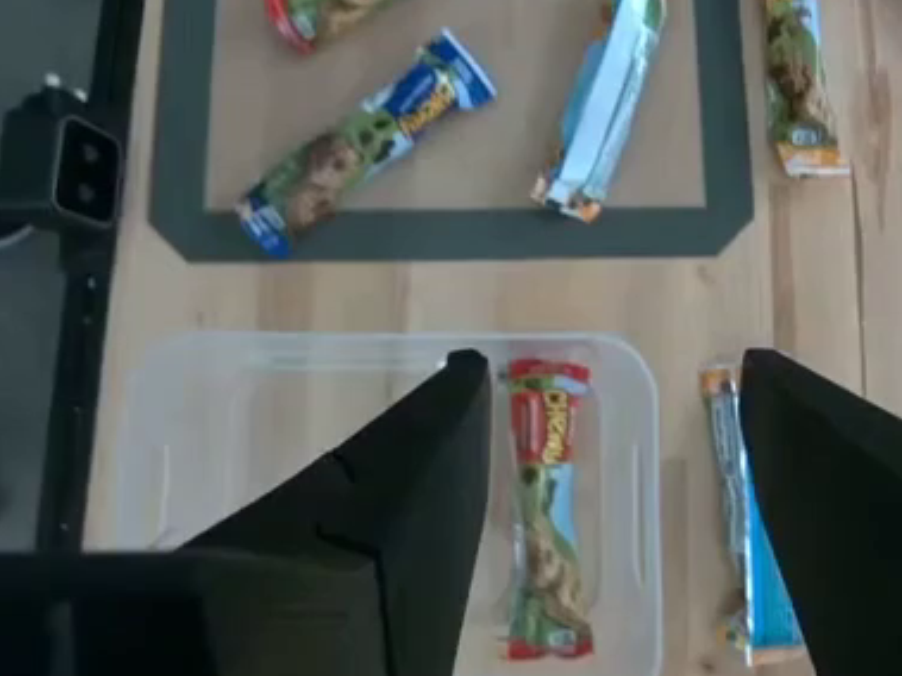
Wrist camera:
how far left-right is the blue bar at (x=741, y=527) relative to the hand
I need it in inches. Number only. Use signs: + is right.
2.8

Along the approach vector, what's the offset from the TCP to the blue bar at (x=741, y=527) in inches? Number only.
7.3

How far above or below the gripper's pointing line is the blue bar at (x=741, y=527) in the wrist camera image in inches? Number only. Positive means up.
-6.9

